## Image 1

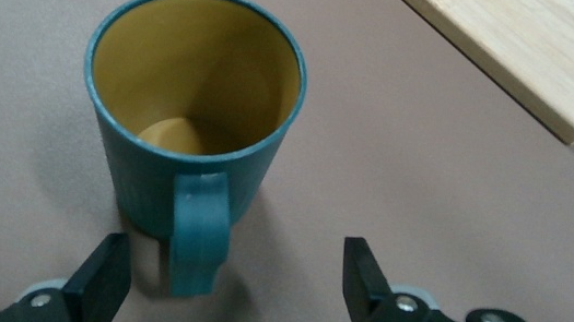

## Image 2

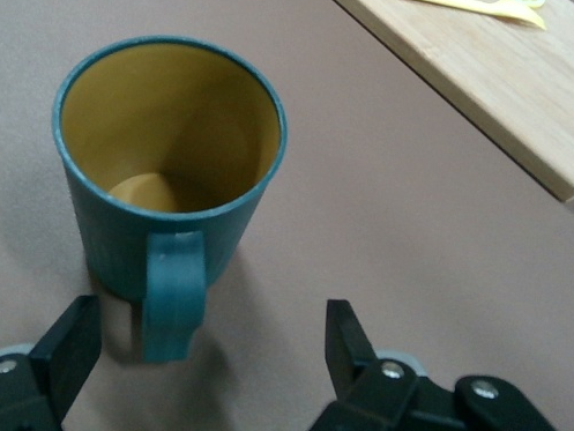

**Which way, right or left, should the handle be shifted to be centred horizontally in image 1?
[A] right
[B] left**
[A] right

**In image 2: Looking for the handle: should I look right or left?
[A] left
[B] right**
[A] left

